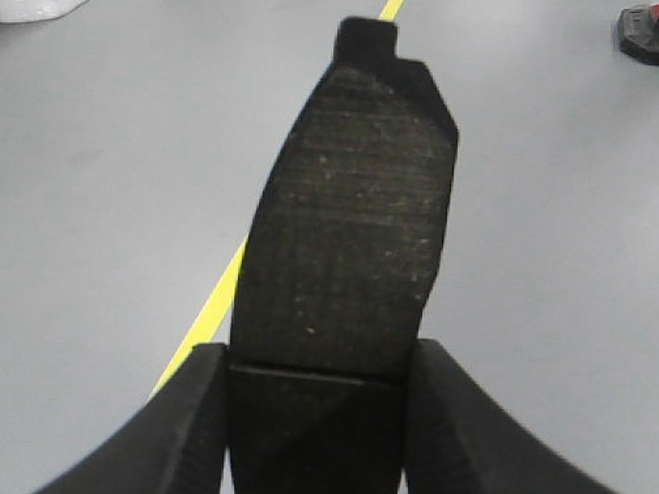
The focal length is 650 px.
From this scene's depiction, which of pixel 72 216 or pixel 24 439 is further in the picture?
pixel 72 216

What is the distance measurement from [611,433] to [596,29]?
1.689 m

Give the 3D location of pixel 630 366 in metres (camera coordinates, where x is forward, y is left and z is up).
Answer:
(1.327, -0.603, -0.240)

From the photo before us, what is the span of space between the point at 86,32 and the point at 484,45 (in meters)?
1.448

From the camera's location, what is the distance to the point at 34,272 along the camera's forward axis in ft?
4.881

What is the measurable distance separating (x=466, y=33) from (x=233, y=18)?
87.4cm

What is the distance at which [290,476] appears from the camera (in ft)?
0.433

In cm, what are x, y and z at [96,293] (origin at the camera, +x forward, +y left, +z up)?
(144.1, 52.2, -10.4)

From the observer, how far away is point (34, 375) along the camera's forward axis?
1289 mm

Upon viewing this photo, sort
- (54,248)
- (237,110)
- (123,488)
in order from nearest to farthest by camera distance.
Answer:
1. (123,488)
2. (54,248)
3. (237,110)

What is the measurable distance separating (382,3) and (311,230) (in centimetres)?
260.9

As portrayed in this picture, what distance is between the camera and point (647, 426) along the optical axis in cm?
123.4

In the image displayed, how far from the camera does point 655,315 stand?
1.423m

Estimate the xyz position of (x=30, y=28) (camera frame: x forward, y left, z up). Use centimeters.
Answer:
(238.1, 111.6, 82.0)

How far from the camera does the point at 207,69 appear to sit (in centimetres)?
215.5

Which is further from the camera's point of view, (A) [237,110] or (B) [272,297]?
(A) [237,110]

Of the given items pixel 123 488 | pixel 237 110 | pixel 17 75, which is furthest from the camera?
pixel 17 75

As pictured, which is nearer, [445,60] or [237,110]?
[237,110]

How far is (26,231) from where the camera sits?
158.3 centimetres

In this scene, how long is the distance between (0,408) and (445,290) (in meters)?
0.936

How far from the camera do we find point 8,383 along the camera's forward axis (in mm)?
1276

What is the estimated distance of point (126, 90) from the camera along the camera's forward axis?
2059mm

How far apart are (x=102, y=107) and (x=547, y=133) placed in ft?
4.423
